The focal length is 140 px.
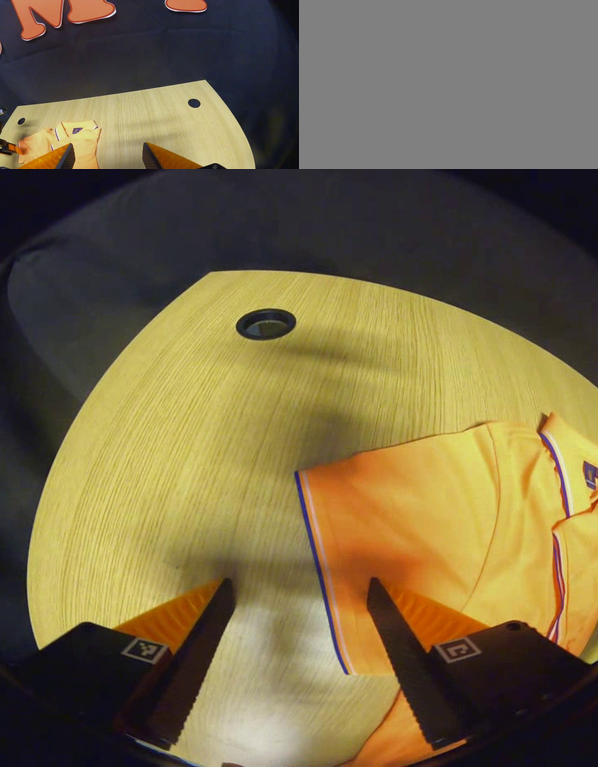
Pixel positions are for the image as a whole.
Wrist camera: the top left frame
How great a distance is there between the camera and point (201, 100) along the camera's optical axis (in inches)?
21.86

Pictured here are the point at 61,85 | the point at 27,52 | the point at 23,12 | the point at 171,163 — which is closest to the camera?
the point at 171,163

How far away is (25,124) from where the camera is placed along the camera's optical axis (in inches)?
16.72

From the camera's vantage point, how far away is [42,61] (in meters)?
0.409

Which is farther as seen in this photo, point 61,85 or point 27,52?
point 61,85

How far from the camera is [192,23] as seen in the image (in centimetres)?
42.9

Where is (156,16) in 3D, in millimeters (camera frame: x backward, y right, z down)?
(-396, 42, -248)

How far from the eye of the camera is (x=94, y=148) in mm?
371

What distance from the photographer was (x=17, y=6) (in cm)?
21.7

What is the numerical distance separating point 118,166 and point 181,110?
1.076ft

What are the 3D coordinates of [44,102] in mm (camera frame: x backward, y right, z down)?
(-569, -573, 113)

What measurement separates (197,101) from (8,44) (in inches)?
33.92

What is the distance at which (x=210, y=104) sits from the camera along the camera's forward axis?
530mm

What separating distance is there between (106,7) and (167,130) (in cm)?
49.3

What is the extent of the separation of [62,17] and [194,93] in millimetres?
625

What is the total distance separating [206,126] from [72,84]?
0.590 m

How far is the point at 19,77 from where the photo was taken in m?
0.422

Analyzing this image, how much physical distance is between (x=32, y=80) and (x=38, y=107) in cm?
20.5

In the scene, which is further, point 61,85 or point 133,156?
point 61,85

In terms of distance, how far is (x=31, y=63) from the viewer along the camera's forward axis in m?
0.401

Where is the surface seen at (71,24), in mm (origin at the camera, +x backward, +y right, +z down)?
(-347, -238, -235)

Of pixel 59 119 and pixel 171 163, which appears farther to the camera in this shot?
pixel 59 119

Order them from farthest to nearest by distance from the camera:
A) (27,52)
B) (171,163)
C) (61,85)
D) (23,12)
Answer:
(61,85), (27,52), (23,12), (171,163)
